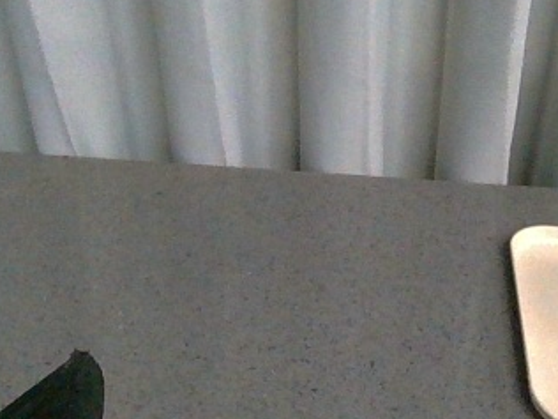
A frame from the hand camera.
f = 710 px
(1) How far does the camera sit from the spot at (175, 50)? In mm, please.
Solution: 646 millimeters.
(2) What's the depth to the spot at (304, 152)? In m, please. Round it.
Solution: 0.69 meters.
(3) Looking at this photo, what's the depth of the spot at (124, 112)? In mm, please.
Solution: 721 millimeters.
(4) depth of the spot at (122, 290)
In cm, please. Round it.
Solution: 52 centimeters.
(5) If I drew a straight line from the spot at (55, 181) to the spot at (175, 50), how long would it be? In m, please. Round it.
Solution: 0.17 meters.
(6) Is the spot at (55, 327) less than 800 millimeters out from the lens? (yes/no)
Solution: Yes.
